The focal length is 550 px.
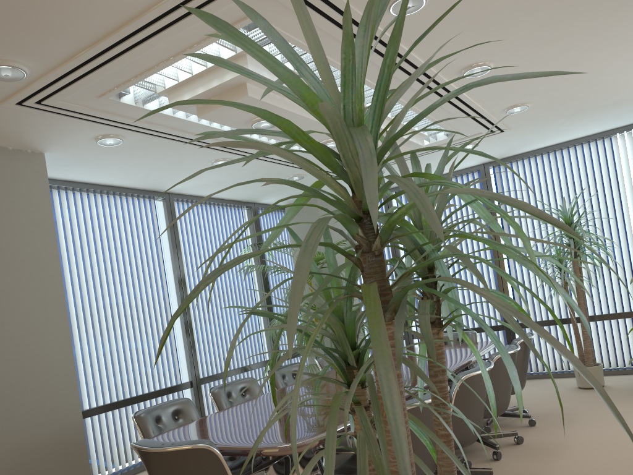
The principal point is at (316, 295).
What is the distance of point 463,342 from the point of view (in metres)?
6.63

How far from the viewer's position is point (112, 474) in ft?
18.2

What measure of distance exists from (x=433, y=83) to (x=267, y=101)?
55.7 inches

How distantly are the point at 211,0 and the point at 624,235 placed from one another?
19.8 ft

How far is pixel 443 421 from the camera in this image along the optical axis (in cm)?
105

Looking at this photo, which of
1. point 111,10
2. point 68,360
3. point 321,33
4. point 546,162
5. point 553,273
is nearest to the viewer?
point 111,10

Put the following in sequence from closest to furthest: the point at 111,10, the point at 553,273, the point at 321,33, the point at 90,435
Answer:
the point at 111,10 → the point at 321,33 → the point at 90,435 → the point at 553,273

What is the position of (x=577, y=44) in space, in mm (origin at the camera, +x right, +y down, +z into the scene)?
(1900, -1827, 3975)

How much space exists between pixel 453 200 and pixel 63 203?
523cm

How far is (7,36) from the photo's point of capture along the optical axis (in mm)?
2775

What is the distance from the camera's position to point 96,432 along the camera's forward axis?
5419 millimetres

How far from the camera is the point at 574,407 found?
18.5 feet

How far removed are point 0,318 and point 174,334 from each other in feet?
8.31

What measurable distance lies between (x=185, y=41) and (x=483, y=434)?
3795mm

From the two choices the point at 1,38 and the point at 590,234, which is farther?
the point at 590,234

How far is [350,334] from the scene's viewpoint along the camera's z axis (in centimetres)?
110

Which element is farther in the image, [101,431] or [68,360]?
[101,431]

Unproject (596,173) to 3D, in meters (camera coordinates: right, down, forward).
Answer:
(3.57, -1.56, 6.96)

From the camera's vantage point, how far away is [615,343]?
6.98m

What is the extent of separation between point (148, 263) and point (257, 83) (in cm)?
333

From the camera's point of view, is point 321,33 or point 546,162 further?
point 546,162

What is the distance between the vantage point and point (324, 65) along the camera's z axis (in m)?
0.92

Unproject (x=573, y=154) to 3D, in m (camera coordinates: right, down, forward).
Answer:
(3.33, -1.82, 7.07)
